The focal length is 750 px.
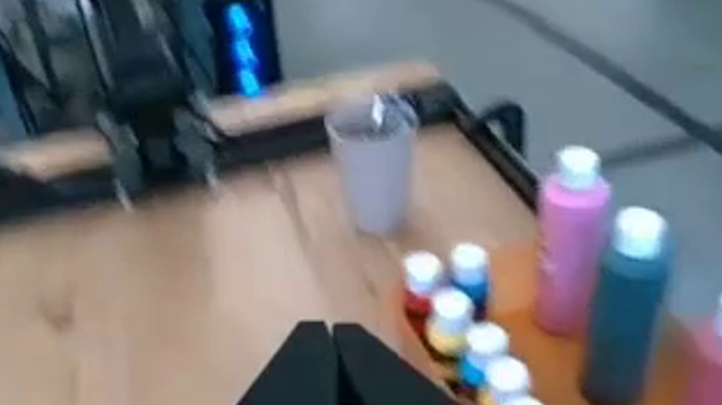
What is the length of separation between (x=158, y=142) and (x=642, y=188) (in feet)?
5.73

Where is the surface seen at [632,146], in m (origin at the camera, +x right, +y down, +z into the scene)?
(0.832, -0.170, 2.465)

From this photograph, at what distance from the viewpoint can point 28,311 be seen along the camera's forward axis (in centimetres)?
72.2

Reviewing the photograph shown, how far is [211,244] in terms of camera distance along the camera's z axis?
79.8 cm

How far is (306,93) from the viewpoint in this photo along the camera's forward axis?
1070mm

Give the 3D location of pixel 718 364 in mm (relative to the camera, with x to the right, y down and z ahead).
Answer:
(204, 94, 458)

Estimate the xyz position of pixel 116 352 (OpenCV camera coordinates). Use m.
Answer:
(-0.227, 0.139, 0.670)

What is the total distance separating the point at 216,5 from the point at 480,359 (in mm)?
2211

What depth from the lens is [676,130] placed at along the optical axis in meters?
2.52

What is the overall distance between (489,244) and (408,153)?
125 mm

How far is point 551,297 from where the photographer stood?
2.102 feet

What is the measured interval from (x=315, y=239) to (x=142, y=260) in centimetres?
18.7

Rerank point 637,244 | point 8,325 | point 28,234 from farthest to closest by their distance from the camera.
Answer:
1. point 28,234
2. point 8,325
3. point 637,244

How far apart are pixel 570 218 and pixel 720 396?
16.9cm

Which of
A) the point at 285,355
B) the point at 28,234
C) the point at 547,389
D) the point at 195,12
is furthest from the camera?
the point at 195,12

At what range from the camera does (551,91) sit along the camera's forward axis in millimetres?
2806

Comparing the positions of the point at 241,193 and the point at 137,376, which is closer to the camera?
the point at 137,376

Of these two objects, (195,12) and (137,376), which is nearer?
(137,376)

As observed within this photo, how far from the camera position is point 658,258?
0.52 metres

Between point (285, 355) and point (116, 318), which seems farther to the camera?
point (116, 318)

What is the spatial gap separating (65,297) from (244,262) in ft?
0.61

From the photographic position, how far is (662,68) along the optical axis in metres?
2.88

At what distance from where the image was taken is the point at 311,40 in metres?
3.36
